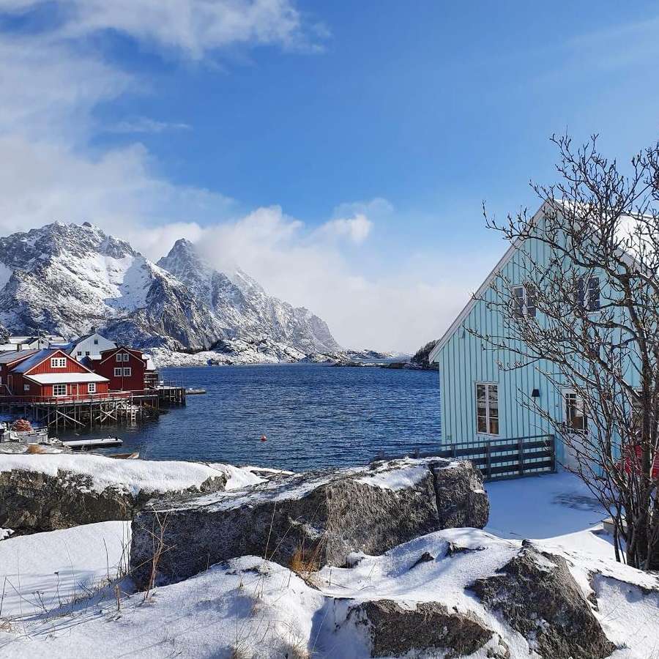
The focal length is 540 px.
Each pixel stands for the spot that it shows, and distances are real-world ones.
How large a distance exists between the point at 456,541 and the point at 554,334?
327 centimetres

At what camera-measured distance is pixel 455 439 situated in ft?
60.4

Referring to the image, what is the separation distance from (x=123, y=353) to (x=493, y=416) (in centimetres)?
6134

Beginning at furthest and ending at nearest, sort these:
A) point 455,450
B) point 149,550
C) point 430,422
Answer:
point 430,422 → point 455,450 → point 149,550

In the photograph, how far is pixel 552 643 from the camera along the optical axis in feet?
11.1

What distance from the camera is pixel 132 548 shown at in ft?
15.5

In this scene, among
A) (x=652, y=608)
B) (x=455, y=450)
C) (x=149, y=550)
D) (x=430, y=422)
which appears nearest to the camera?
(x=652, y=608)

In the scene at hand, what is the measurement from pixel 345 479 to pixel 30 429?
39.7 meters

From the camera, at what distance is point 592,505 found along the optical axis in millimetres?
11023

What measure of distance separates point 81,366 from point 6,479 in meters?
58.9

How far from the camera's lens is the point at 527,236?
20.0ft

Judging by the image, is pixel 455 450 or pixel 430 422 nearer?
pixel 455 450

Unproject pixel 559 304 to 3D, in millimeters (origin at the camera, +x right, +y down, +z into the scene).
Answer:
(2324, -248, 5500)

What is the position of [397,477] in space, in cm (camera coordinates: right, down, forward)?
(70, 151, 554)

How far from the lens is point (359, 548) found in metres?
4.86

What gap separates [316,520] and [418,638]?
1.66 metres

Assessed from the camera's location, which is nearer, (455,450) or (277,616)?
(277,616)

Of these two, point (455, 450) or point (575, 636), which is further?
point (455, 450)

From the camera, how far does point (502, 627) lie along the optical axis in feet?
10.9

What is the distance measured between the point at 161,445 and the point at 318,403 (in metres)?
27.2

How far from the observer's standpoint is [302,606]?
3.40 metres

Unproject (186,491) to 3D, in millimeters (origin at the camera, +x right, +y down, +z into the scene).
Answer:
(-2124, 2407, 8062)

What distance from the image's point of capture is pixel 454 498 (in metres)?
5.68
